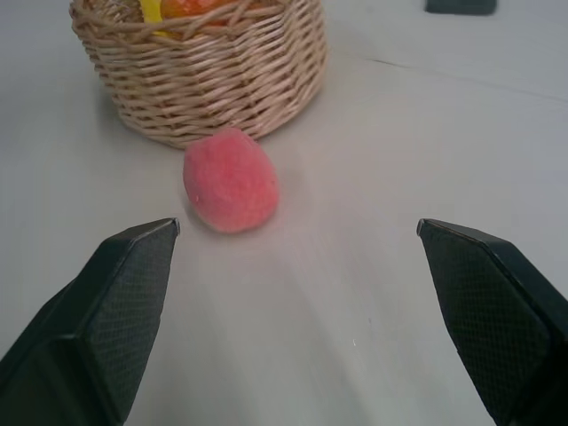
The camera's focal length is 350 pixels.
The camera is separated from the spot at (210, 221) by 21cm.
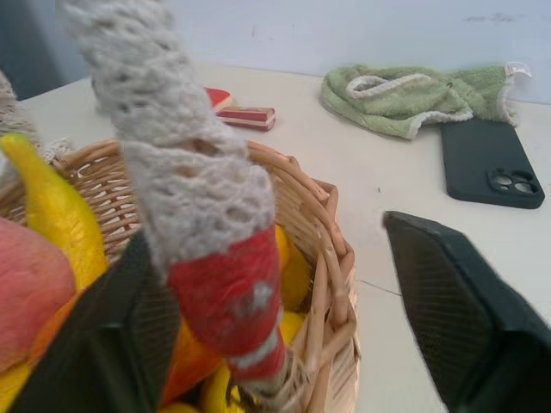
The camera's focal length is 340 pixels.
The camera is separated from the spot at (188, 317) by 6cm.
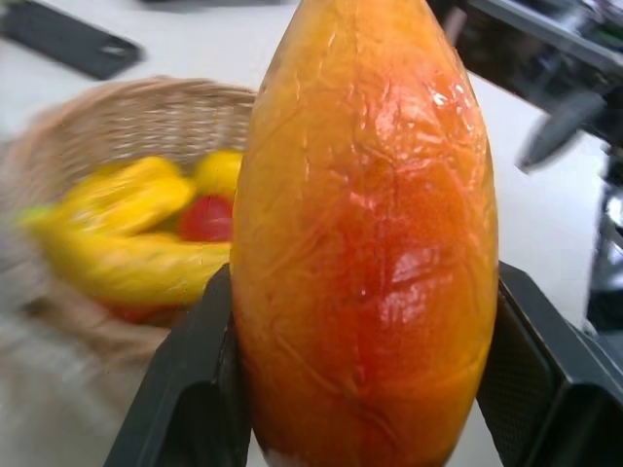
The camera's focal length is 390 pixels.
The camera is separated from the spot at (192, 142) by 28cm.
